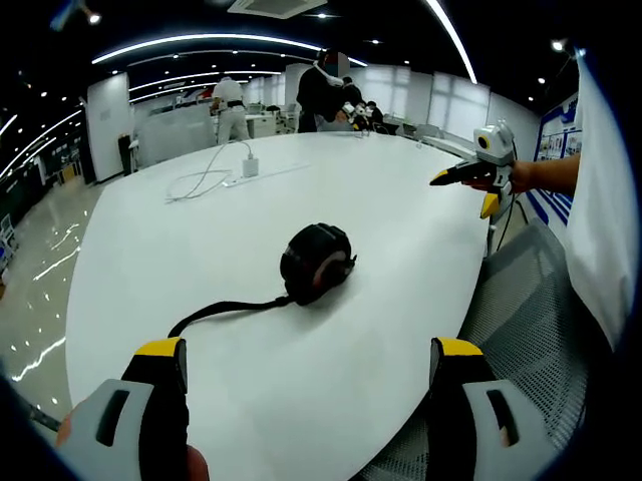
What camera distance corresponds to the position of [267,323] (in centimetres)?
22.8

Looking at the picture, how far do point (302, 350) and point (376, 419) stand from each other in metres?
0.108

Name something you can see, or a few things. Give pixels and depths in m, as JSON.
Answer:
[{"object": "tape measure", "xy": [316, 263], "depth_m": 0.213}]

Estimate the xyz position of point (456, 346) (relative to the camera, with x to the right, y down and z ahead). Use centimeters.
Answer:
(7.7, 5.6, 8.8)

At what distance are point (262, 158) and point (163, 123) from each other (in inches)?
26.33

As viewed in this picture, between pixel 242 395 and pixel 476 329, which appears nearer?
pixel 242 395

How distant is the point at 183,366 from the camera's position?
73 millimetres

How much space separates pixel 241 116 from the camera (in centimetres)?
229.5

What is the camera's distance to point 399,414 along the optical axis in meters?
0.147

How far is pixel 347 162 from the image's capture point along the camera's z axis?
2.436ft

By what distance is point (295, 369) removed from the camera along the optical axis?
18.6 cm

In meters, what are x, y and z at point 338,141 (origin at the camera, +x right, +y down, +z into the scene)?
(0.127, -0.581, 1.100)

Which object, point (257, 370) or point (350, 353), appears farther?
point (350, 353)

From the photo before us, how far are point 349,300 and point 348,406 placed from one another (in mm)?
134

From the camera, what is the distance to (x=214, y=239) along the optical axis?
340mm

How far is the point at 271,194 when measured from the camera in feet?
1.590

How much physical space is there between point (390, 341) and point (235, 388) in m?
0.175
